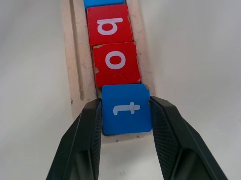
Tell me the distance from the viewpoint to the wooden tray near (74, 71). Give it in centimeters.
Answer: about 10.6 cm
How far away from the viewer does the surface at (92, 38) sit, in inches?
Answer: about 4.2 in
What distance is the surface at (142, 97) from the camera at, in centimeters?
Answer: about 9.4 cm
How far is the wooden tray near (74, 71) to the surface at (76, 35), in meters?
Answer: about 0.028 m
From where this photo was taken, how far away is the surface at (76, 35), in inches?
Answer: about 4.4 in
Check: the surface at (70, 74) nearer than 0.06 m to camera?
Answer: no
